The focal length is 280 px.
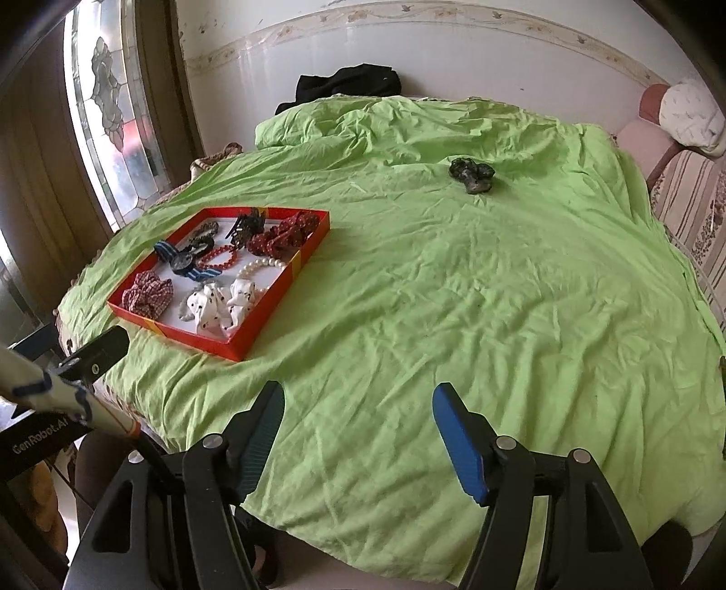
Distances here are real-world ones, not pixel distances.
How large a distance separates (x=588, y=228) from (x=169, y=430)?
2.361ft

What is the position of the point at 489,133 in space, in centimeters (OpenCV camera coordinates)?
(31.1, -42.2, 50.4)

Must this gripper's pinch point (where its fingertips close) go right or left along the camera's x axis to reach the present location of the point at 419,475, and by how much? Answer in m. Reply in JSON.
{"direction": "right", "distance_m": 0.043}

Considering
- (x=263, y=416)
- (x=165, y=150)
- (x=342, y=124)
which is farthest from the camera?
(x=165, y=150)

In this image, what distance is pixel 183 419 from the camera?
0.208m

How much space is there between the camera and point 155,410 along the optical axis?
0.215 meters

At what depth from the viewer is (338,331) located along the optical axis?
0.869 ft

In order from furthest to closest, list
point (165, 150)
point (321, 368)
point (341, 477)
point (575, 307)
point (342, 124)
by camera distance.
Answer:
point (165, 150)
point (342, 124)
point (575, 307)
point (321, 368)
point (341, 477)

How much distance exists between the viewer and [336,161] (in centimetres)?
61.8

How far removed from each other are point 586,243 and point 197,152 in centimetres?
151.5

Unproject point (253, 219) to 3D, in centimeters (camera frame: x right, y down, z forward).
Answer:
(-15.4, -13.6, 37.3)

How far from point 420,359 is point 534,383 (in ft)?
0.360

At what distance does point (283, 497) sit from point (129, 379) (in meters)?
0.225

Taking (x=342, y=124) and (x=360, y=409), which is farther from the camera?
(x=342, y=124)

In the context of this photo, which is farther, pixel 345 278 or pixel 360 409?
pixel 345 278

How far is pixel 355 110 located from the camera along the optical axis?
0.618 meters

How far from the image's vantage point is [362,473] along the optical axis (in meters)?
0.177

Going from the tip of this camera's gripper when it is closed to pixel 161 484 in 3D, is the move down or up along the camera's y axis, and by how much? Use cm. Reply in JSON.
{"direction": "down", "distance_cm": 1.6}

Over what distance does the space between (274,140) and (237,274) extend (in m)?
0.608

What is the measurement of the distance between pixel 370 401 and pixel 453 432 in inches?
5.09

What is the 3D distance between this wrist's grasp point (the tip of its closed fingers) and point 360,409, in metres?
0.091

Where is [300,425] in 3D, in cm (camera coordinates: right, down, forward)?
(-4.6, 9.1, 20.5)

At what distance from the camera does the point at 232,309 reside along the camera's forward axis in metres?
0.246

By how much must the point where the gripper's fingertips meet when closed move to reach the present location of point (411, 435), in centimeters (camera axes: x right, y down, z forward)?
(3.9, 5.6, 6.3)

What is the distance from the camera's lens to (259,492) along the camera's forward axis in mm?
175

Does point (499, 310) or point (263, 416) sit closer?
point (263, 416)

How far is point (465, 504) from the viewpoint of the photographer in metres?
0.151
